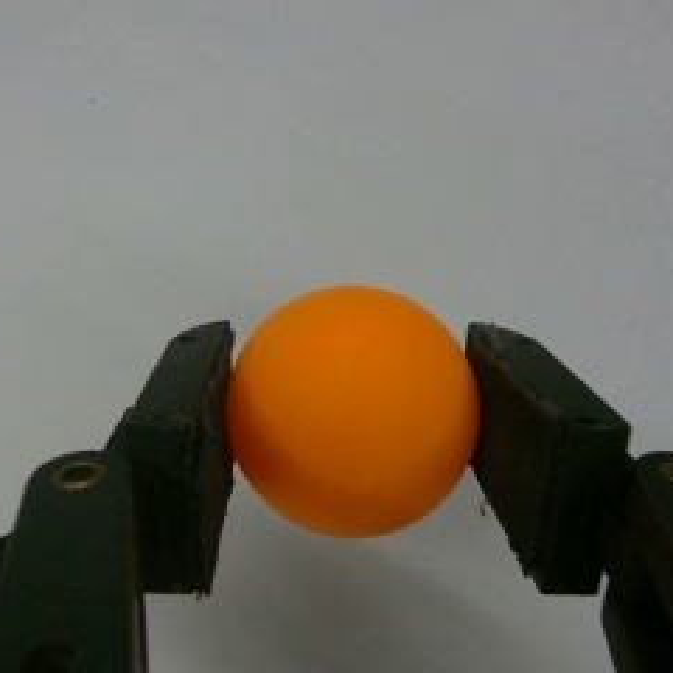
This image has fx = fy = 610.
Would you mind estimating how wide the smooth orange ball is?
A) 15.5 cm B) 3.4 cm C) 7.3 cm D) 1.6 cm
B)

